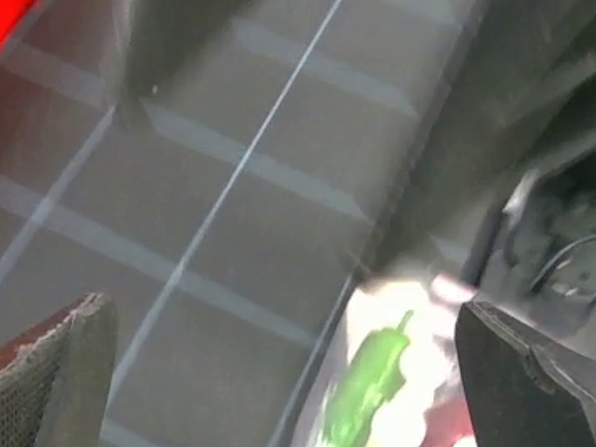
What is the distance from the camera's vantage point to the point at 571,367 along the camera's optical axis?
98 mm

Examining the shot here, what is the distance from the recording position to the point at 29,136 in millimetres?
491

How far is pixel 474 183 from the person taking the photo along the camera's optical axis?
0.13 meters

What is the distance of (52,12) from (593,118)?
0.50m

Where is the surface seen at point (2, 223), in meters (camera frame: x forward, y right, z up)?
(0.460, -0.207, 0.000)

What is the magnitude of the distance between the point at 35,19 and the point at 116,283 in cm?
24.4

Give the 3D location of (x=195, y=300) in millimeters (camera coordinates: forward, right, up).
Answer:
(446, -70, -52)

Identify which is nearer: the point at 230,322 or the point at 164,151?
the point at 230,322

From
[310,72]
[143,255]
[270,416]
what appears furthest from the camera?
[310,72]

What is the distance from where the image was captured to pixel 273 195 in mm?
483

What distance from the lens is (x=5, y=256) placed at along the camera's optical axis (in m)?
0.45

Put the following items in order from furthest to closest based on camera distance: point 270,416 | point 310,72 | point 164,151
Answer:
point 310,72
point 164,151
point 270,416

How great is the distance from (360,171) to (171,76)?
1.111 feet

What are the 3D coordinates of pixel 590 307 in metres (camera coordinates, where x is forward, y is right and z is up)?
(0.459, 0.205, -0.059)

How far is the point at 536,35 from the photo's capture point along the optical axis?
0.337 feet

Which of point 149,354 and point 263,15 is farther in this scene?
point 263,15

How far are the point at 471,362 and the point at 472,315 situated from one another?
10 millimetres

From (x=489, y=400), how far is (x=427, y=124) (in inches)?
2.10

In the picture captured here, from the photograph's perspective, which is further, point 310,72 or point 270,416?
point 310,72

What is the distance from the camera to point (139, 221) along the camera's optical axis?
0.47m

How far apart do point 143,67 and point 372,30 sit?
427 mm

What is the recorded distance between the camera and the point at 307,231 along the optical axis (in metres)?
0.47

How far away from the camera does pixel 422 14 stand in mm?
565
